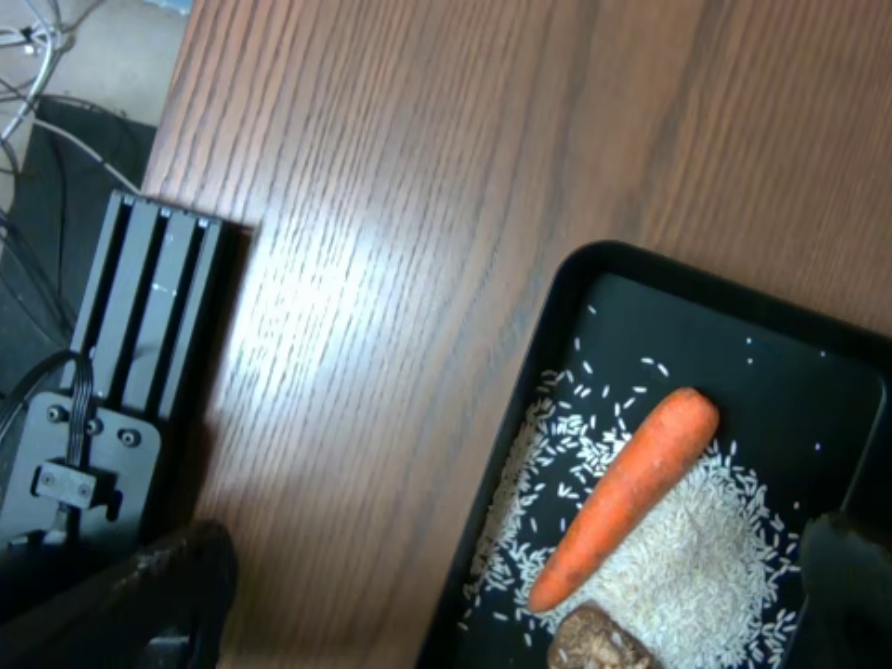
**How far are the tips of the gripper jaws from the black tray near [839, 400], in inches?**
10.2 in, roughly.

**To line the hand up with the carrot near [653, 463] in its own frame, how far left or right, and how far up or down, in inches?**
To center the carrot near [653, 463] on the tool axis, the gripper moves 2.5 in to the right and 4.1 in down.

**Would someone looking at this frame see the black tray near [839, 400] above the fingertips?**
Yes.

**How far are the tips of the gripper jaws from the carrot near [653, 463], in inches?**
7.8 in, roughly.

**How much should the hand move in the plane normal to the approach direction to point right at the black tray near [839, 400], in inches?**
It's 6.3 in to the right and 3.5 in down in the gripper's frame.

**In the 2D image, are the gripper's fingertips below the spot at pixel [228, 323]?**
Yes.

